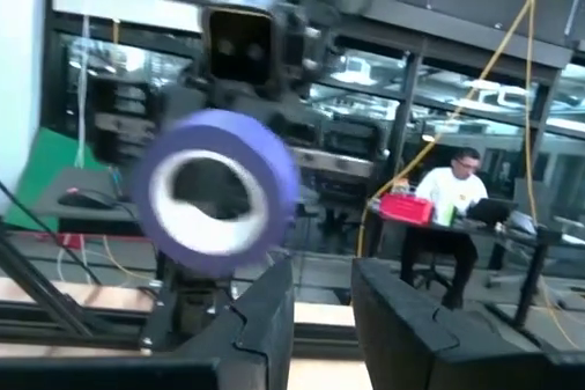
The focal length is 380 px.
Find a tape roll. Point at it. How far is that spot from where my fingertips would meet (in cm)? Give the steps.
Where the fingertips would meet: pixel (327, 272), depth ≈ 10.9 cm
Tape roll: pixel (213, 244), depth ≈ 14.2 cm
Forward = object depth - fingertip depth = 14.2 - 10.9 = 3.3 cm
Right of the fingertips ≈ -4.0 cm
Down from the fingertips ≈ -0.5 cm
Total distance = sqrt(forward^2 + right^2 + down^2) = sqrt(3.3^2 + (-4.0)^2 + (-0.5)^2) = 5.2 cm
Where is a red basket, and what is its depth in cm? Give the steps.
Position in the image: (406, 208)
Edges: (379, 204), (431, 212)
Span in pixels = sqrt((431 - 379)^2 + (212 - 204)^2) = 53 px
Real span ≈ 29.5 cm
Depth = focal length * real span / span in pixels = 380 * 29.5 / 53 = 211.5 cm
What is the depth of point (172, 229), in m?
0.142
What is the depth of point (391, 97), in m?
3.438
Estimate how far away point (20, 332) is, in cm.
47.0
